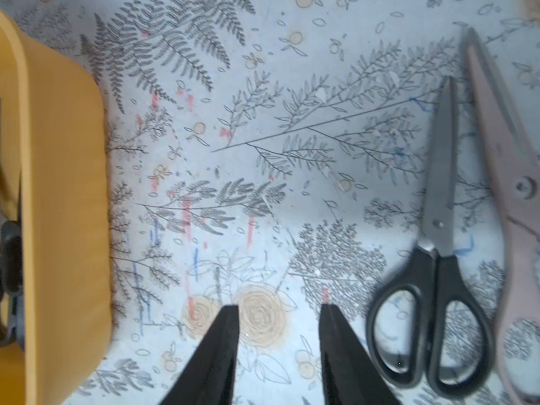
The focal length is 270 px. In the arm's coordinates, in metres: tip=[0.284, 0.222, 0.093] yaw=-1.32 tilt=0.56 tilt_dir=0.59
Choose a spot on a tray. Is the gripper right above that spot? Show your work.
Tray: at (67, 176)
Spot straight below the gripper: (305, 258)
Gap right in the image: about -0.137 m
Gap up in the image: about 0.049 m
Image right, in the arm's axes = (cos(yaw), sin(yaw)) = (cos(-1.32), sin(-1.32)) = (0.248, -0.969)
Image up, in the arm's axes = (-sin(yaw), cos(yaw)) = (0.969, 0.248)
Move = gap right * image right + gap up * image up = -0.137 * (0.248, -0.969) + 0.049 * (0.969, 0.248) = (0.014, 0.145) m
Target = tip + move = (0.284, 0.222) + (0.014, 0.145) = (0.298, 0.367) m
Length of the move = sqrt(0.014^2 + 0.145^2) = 0.146 m
Lined up (within 0.02 m)? 0.146 >= 0.02, so no
